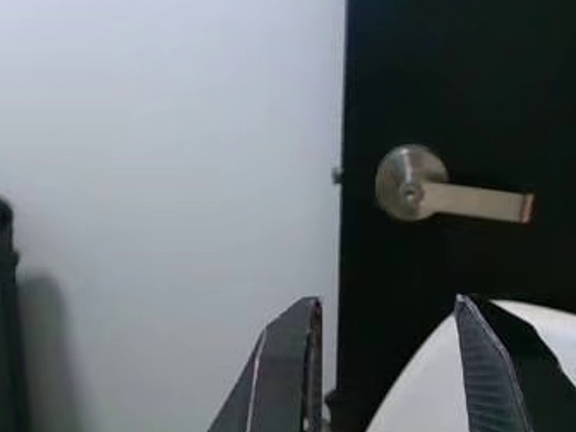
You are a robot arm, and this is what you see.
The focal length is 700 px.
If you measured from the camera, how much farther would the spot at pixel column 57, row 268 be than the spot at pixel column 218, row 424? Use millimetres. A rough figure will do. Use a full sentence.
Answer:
The spot at pixel column 57, row 268 is farther by 812 mm.
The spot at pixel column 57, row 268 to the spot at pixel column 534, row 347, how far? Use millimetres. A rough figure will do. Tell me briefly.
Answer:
868 mm or so.
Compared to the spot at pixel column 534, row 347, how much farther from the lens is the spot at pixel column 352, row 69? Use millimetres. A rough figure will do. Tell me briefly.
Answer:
591 mm behind.
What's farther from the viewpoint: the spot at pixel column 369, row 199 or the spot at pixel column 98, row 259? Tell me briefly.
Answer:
The spot at pixel column 98, row 259, I'd say.
